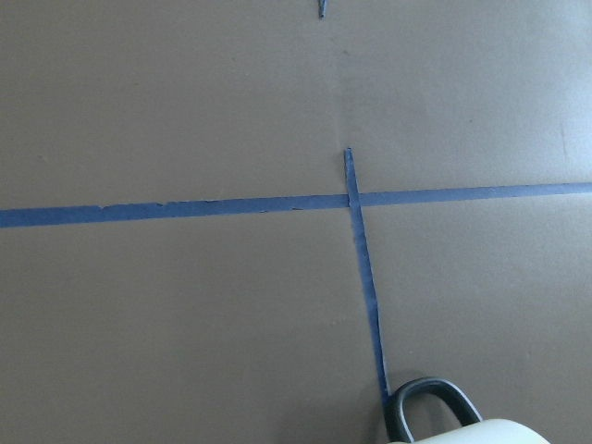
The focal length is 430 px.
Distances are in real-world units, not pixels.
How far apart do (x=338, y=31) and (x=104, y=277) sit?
0.818 ft

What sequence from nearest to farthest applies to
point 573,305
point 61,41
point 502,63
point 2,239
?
1. point 2,239
2. point 61,41
3. point 573,305
4. point 502,63

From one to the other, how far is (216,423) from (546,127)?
395 millimetres

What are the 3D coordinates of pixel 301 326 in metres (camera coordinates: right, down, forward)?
(0.003, 0.067, 0.278)

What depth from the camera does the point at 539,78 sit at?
16.86 inches

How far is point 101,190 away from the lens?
0.248 m

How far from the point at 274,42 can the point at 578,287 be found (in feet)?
1.121

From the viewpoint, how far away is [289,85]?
311 millimetres

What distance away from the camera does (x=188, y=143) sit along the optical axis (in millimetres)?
273

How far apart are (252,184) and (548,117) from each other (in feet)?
1.042

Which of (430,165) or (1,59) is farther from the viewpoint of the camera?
(430,165)

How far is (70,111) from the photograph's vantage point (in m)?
0.250

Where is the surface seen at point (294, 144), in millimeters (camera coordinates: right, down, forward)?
(-1, -56, 302)

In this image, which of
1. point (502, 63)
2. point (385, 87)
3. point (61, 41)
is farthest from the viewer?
point (502, 63)

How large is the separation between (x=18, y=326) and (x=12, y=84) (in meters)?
0.134

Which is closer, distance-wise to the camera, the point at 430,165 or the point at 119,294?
the point at 119,294

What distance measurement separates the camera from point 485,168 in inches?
14.65

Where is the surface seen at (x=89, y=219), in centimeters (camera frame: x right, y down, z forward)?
(-11.6, -0.2, 24.2)

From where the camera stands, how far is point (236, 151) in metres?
0.284

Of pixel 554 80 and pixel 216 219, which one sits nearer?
pixel 216 219

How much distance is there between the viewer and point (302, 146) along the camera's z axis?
0.304 m

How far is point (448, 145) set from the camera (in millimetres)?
360

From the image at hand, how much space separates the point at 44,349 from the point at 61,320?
0.052 ft
